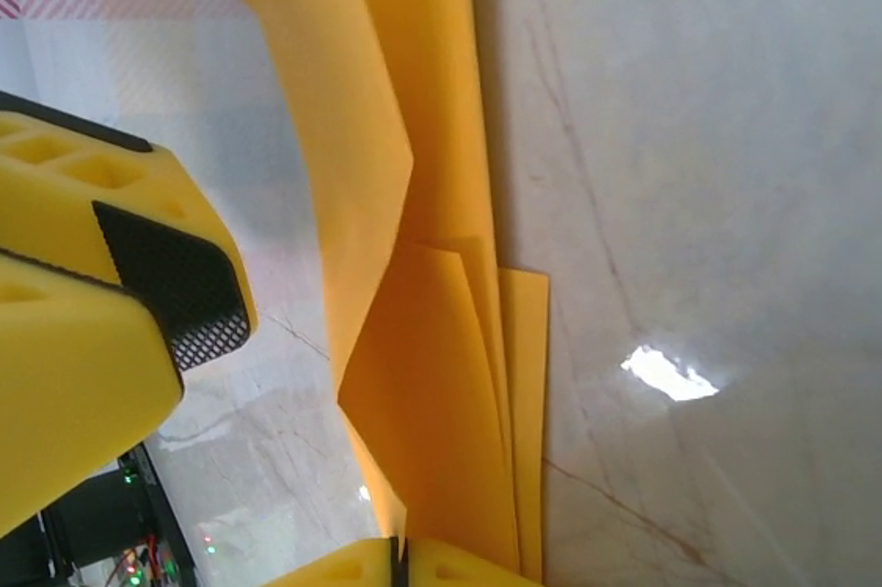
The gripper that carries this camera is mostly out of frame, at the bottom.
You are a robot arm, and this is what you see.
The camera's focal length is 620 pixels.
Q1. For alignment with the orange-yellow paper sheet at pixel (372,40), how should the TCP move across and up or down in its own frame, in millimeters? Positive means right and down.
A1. (-4, -72)

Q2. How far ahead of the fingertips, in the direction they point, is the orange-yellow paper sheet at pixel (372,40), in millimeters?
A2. 15

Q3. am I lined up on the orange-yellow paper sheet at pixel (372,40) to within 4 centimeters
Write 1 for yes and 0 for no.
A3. 0

